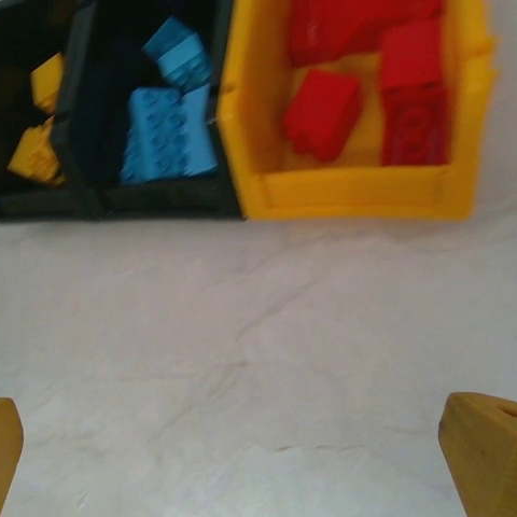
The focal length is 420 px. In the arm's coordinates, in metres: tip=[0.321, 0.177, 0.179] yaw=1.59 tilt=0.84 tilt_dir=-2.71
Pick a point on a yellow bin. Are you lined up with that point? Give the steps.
Yellow bin: at (357, 199)
Where the gripper would land if lowered straight down: (350, 399)
Offset right in the image ≈ 0.019 m
Offset up in the image ≈ 0.102 m
Image right, in the arm's axes = (cos(yaw), sin(yaw)) = (cos(1.59), sin(1.59)) = (-0.019, 1.000)
Image up, in the arm's axes = (-sin(yaw), cos(yaw)) = (-1.000, -0.019)
Move = offset right × image right + offset up × image up = 0.019 × (-0.019, 1.000) + 0.102 × (-1.000, -0.019) = (-0.102, 0.017) m
New position = tip + move = (0.321, 0.177) + (-0.102, 0.017) = (0.219, 0.194) m
Distance to move = √((-0.102)² + 0.017²) = 0.103 m
Lined up (within 0.02 m)? 0.103 ≥ 0.02, so no
